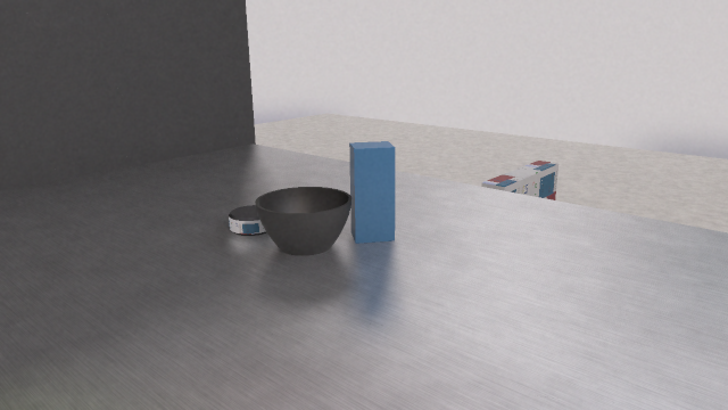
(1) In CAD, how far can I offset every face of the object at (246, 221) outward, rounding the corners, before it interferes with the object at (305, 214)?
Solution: Around 3 cm
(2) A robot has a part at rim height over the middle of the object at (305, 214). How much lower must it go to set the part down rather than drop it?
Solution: Around 8 cm
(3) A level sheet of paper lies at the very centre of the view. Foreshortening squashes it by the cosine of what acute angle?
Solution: Around 73°
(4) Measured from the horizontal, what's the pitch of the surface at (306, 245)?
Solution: Around 60°
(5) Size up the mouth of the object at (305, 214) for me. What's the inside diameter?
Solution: Around 15 cm
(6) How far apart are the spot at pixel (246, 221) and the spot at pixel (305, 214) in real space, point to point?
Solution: Around 19 cm
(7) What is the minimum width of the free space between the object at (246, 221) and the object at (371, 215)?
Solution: Around 15 cm
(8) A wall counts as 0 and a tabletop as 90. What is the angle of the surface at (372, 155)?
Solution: Around 0°
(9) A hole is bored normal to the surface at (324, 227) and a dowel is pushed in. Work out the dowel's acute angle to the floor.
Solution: Around 19°
